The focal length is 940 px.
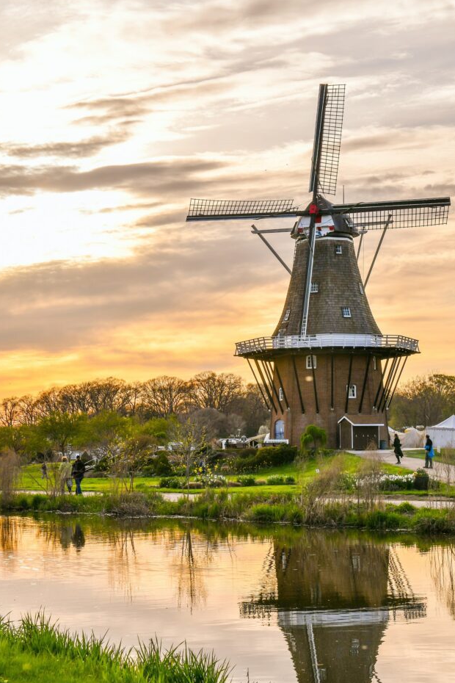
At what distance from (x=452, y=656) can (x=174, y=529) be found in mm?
13817

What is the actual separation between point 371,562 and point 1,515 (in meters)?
15.9

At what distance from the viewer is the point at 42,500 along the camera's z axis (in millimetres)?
31566

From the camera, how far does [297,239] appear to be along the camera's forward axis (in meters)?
47.6

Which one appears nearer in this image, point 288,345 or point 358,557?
point 358,557

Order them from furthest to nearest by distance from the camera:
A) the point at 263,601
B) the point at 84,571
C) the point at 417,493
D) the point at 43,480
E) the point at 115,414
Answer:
1. the point at 115,414
2. the point at 43,480
3. the point at 417,493
4. the point at 84,571
5. the point at 263,601

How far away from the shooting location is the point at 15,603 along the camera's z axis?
14616 millimetres

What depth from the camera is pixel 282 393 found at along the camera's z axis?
4778 centimetres

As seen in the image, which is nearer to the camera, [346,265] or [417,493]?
[417,493]

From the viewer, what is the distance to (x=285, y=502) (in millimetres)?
26364

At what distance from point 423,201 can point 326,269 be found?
18.7 feet

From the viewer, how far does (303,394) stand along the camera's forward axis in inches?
1827

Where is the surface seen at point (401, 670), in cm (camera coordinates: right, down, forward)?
(197, 372, 1067)

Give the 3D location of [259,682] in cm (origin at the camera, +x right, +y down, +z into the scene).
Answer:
(34, 364, 1009)

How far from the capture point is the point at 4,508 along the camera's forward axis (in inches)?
1275

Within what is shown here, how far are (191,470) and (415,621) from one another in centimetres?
2739

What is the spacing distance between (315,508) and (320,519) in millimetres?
319

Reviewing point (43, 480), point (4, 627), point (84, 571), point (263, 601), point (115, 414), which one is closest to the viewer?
point (4, 627)

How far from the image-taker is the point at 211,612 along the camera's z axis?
14.1 meters

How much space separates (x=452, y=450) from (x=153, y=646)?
52.5 feet

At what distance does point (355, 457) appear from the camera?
37.7m

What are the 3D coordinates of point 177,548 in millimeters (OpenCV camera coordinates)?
(-1090, 4563, 20792)

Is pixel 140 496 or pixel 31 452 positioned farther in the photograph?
pixel 31 452
